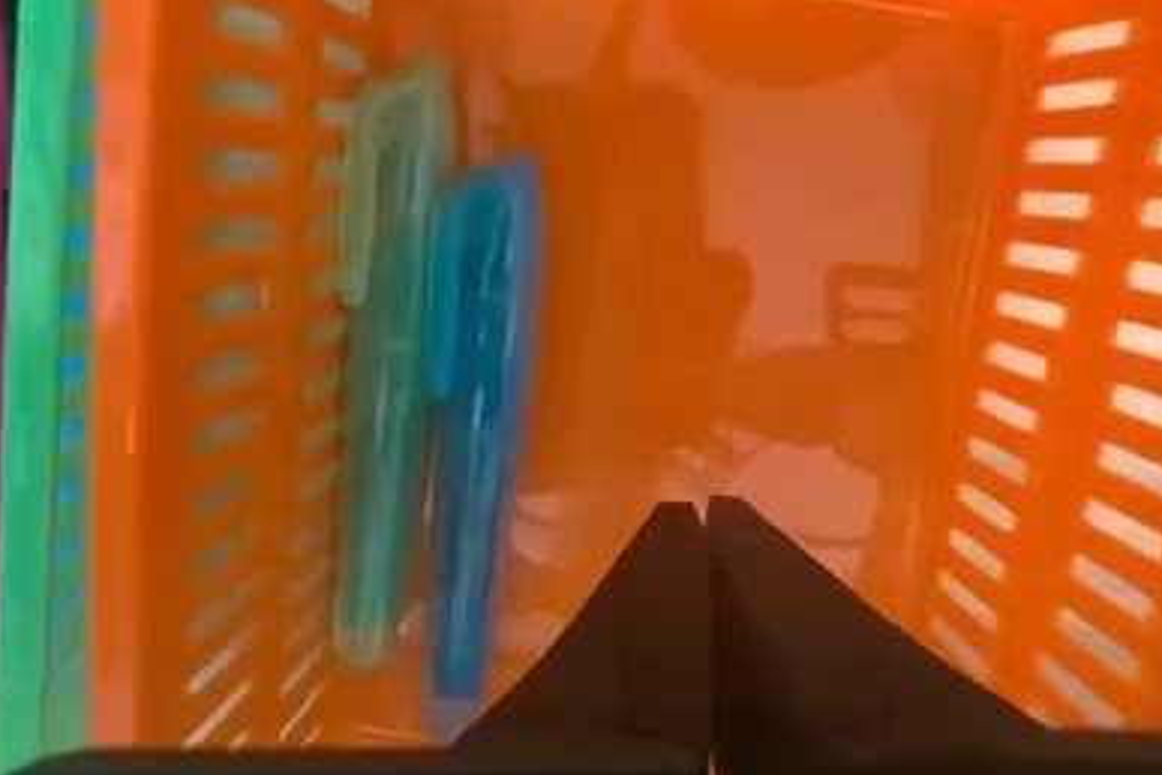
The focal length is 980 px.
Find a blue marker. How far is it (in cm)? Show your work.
Pixel: (487, 235)
Edges: (438, 444), (522, 451)
Size in pixels = √((522 - 438)² + (451 - 444)²) = 84 px
True size ≈ 1.2 cm
Depth = focal length × true size / size in pixels = 980 × 1.2 / 84 = 14.0 cm
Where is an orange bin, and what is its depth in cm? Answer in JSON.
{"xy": [956, 88], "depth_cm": 13.9}
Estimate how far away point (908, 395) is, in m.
0.148
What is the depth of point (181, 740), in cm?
10.6
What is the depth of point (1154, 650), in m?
0.106
